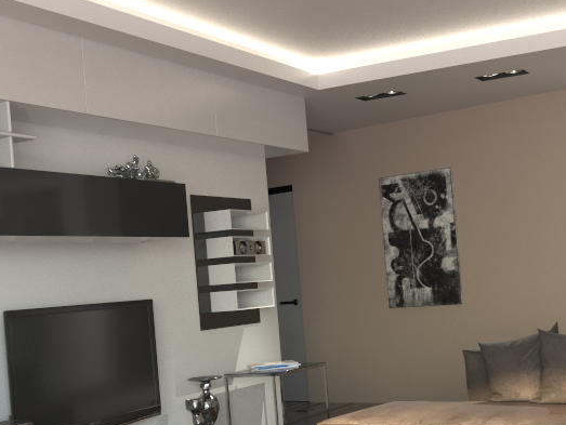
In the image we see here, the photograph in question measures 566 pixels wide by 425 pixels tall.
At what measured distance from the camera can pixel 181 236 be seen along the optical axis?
18.8ft

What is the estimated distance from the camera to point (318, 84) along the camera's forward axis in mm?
6876

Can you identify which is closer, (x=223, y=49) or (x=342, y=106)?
(x=223, y=49)

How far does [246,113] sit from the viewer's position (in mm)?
6451

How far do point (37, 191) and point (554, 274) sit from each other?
425 centimetres

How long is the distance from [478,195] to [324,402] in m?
2.53

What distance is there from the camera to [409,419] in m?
4.72

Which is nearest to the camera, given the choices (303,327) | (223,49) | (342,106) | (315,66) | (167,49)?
(167,49)

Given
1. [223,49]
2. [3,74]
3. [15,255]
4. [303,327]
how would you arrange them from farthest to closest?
1. [303,327]
2. [223,49]
3. [15,255]
4. [3,74]

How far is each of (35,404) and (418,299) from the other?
4.05 meters

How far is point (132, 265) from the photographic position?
5.91 metres

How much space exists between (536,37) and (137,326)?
307 centimetres

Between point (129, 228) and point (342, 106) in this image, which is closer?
point (129, 228)

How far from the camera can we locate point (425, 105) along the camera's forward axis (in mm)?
7727

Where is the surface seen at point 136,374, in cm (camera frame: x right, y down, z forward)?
(-84, 94, 562)

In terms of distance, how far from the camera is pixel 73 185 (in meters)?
5.02

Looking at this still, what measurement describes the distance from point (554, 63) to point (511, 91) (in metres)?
0.93

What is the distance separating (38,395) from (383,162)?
4340mm

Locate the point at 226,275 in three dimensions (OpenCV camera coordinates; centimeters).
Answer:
(-37, 42, 645)

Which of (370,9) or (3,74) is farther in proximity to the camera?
(370,9)

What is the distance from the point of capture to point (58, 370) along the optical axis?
16.8 ft

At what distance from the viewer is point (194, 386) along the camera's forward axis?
6274mm

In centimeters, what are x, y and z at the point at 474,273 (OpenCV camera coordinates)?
(161, 51, 788)
